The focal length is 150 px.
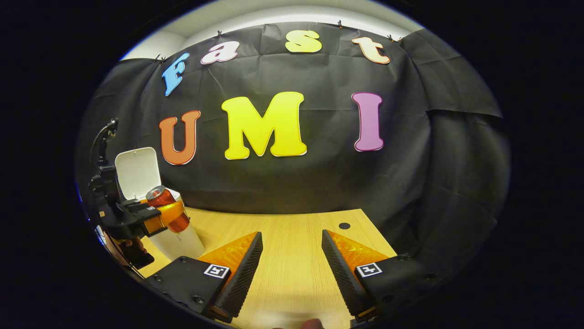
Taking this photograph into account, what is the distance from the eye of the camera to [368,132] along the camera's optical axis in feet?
1.90

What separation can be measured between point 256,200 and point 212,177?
10.01 inches

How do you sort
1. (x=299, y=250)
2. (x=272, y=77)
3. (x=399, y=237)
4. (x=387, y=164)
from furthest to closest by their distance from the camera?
1. (x=399, y=237)
2. (x=387, y=164)
3. (x=272, y=77)
4. (x=299, y=250)

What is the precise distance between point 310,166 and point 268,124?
0.876 ft

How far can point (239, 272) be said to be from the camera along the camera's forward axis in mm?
67

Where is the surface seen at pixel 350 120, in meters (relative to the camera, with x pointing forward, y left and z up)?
(0.571, -0.256, 0.239)

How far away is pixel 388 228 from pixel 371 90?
3.107ft

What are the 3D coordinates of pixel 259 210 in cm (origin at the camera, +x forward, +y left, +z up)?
(71.7, 17.1, -24.9)

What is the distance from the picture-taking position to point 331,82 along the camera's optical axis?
539 millimetres

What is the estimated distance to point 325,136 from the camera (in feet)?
1.95

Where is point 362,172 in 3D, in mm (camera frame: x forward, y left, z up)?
(647, -339, -24)

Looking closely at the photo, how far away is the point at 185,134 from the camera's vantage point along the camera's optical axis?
563 mm

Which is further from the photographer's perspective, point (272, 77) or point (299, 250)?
point (272, 77)

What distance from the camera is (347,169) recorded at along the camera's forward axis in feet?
2.10

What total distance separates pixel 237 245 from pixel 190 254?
0.48 m

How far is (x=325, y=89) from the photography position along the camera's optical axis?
0.55 m

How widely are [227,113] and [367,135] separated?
0.64 meters

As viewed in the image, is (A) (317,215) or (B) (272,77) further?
(A) (317,215)

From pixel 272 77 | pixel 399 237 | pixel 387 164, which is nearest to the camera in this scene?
pixel 272 77

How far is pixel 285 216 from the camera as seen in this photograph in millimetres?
735

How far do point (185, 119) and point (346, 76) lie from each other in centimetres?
82.5

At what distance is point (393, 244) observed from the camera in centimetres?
77.3
